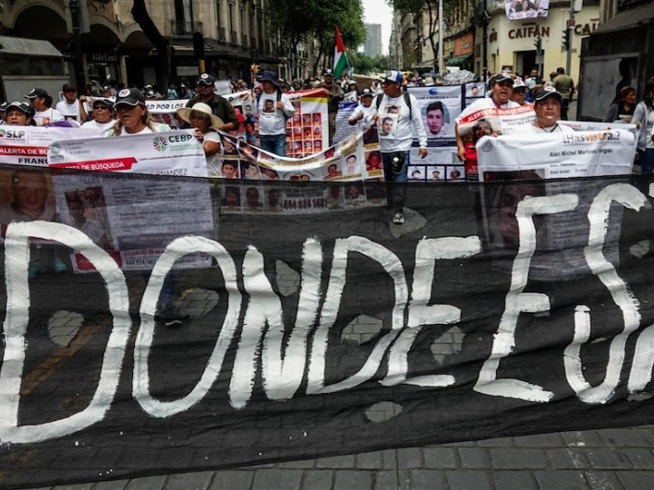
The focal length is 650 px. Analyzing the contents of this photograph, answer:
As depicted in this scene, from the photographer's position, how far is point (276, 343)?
3134 millimetres

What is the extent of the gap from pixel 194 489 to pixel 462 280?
1595mm

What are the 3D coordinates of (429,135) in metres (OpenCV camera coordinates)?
(1.59, -1.69, 9.98)

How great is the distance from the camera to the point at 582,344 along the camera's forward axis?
3.27 metres

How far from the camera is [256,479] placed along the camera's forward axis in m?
3.10

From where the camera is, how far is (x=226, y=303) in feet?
10.2

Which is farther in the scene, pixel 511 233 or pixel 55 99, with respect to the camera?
pixel 55 99

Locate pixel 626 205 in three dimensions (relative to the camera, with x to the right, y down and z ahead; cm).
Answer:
(149, -20, 320)

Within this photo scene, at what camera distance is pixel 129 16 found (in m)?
38.0

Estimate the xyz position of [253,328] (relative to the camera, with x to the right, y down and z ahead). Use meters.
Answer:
(-0.35, 0.40, 3.11)

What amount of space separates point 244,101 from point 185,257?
910cm

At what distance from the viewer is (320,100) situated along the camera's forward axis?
34.4 ft

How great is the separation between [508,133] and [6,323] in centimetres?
371

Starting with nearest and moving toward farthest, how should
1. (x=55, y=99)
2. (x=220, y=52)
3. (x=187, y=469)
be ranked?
(x=187, y=469), (x=55, y=99), (x=220, y=52)

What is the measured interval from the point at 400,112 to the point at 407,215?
4999 mm

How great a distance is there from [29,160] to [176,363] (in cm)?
282

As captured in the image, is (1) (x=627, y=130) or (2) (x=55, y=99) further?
(2) (x=55, y=99)

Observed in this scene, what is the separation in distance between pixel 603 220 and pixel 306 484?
1.93m

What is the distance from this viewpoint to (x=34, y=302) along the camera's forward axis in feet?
9.97

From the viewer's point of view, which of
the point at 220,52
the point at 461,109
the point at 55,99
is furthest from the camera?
the point at 220,52

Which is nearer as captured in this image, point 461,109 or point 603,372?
point 603,372

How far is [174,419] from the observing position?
3110mm

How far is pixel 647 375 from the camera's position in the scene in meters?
3.31
